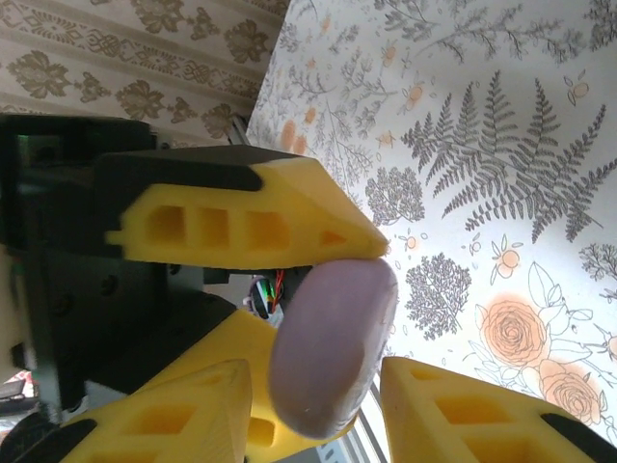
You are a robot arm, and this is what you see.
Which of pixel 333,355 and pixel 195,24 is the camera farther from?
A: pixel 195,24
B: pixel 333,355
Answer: A
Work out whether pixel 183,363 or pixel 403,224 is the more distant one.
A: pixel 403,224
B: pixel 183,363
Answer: A
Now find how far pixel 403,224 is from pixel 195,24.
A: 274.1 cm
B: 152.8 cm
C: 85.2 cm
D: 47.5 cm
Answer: D
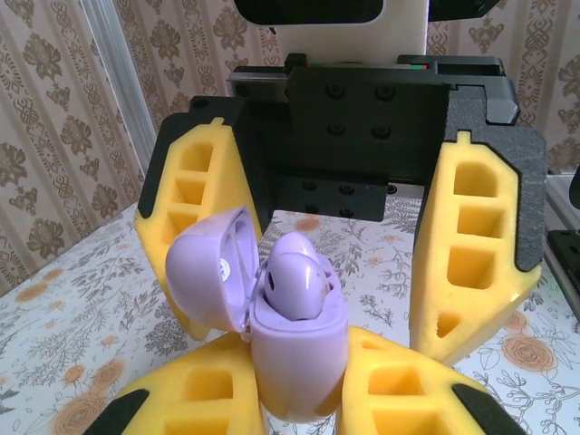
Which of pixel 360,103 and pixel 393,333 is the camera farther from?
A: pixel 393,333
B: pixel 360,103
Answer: A
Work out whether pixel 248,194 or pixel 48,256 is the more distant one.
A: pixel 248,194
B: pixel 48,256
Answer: B
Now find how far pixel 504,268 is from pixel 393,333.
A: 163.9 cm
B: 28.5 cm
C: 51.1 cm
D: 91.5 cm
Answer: B
